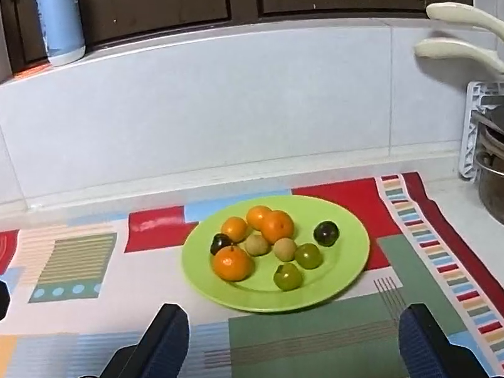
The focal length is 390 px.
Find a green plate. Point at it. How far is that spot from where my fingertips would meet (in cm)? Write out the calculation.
Where the fingertips would meet: at (296, 311), depth: about 12.9 cm
Green plate: at (345, 259), depth: about 42.5 cm
Forward = object depth - fingertip depth = 42.5 - 12.9 = 29.6 cm
Right of the fingertips: about 5.6 cm
Down from the fingertips: about 2.4 cm
Straight-line distance = sqrt(forward^2 + right^2 + down^2) = sqrt(29.6^2 + 5.6^2 + 2.4^2) = 30.2 cm
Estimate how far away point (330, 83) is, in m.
0.512
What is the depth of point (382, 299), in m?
0.383
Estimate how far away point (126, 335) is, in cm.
35.6
